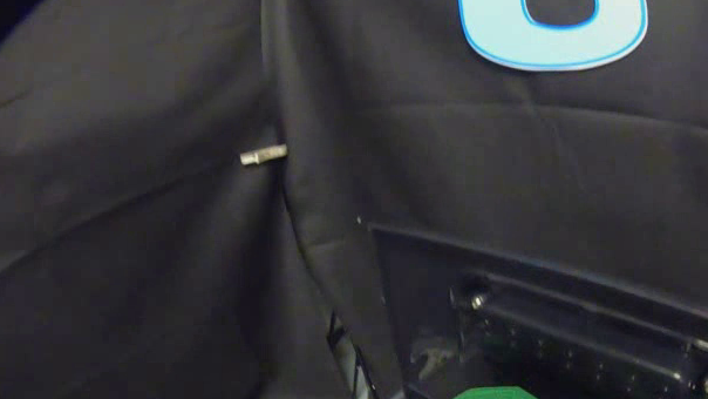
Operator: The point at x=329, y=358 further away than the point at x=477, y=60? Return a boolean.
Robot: True
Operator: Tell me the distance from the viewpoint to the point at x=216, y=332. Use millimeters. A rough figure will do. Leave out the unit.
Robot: 858
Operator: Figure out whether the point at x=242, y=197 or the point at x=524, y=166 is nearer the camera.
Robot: point at x=524, y=166
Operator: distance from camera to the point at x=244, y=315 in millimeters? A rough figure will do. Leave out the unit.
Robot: 894
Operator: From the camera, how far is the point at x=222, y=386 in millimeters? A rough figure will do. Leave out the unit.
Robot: 868
